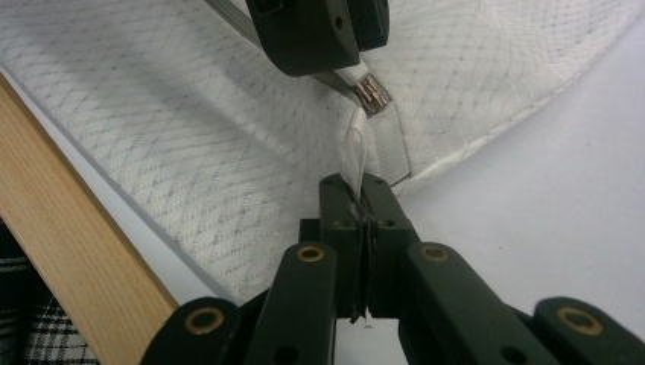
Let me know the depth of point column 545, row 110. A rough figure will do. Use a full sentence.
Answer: In camera coordinates, point column 545, row 110 has a depth of 16 centimeters.
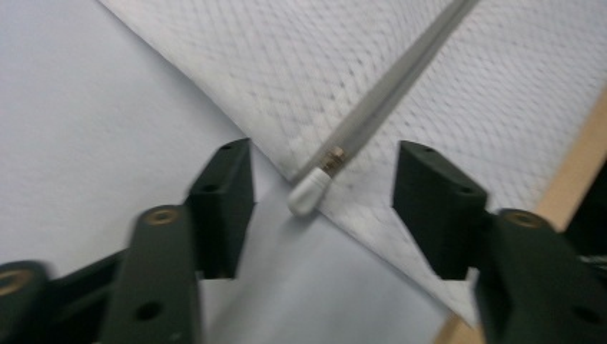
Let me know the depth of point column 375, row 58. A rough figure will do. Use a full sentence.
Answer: In camera coordinates, point column 375, row 58 has a depth of 16 centimeters.
